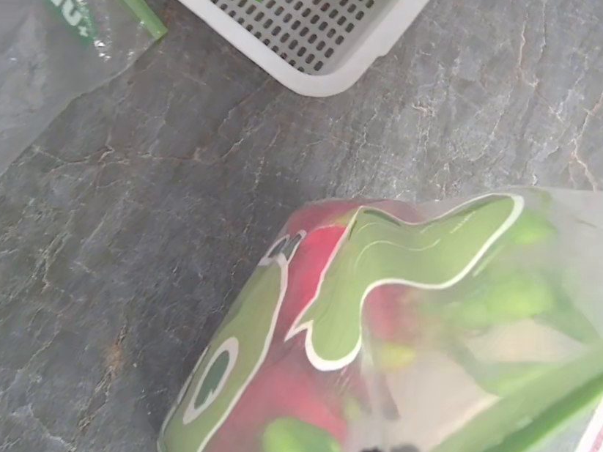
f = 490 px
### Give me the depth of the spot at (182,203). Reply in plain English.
It's about 0.424 m away.

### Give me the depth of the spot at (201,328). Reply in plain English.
It's about 0.411 m away.

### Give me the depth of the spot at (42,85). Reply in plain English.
It's about 0.388 m away.

